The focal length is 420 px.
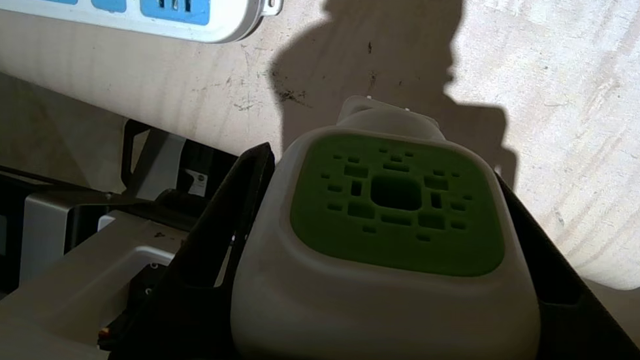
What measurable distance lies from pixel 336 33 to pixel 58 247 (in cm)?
42.8

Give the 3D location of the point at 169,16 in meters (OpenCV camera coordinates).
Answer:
(-0.071, -0.077, 0.199)

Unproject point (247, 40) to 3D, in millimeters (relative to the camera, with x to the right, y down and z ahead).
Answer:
(-38, -74, 224)

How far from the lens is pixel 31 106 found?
1109 millimetres

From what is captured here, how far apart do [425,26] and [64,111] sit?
3.757ft

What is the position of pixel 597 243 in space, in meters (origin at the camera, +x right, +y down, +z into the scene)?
(0.155, 0.036, 0.231)

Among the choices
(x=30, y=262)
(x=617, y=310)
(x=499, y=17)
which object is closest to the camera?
(x=499, y=17)

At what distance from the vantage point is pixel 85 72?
9.76 inches

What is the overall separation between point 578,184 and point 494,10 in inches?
4.05

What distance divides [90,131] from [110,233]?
2.580 ft

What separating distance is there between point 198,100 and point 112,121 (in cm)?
96.9

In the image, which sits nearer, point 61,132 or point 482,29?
point 482,29

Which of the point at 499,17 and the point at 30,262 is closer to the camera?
the point at 499,17

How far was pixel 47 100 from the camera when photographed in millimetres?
1095

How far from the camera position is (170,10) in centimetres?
19.8

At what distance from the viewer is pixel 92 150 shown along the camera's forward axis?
44.44 inches

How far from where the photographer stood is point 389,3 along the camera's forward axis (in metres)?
0.205

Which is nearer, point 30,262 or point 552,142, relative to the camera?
point 552,142

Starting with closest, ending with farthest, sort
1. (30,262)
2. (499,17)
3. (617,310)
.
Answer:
(499,17)
(30,262)
(617,310)

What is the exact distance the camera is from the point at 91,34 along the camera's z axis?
9.32 inches

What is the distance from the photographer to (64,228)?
46.8cm

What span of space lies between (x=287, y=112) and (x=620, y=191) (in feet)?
0.604

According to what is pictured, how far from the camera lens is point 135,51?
23.7cm
